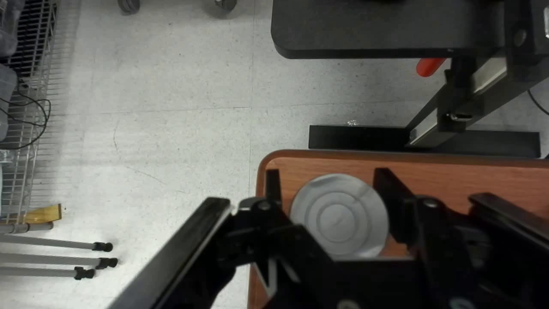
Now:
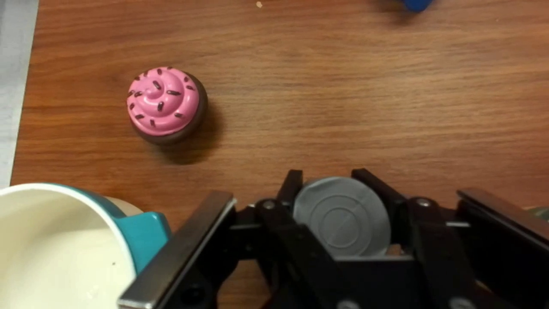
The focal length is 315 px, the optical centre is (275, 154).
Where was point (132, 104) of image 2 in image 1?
out of view
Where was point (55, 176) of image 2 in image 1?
out of view
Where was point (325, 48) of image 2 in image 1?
out of view
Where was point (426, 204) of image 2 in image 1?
on the gripper
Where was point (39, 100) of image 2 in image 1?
out of view
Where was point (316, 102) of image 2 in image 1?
out of view
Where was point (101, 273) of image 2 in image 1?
out of view
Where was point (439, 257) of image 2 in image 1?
on the gripper
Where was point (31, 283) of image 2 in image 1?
out of view
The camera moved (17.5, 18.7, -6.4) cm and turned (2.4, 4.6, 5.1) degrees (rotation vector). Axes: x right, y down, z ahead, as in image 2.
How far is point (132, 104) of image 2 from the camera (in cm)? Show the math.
Match in image 1: out of view, so can't triangulate
Depth by eye ≈ 19.6 cm
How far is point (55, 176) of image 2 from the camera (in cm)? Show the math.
Match in image 1: out of view, so can't triangulate
Depth by eye ≈ 23.9 cm
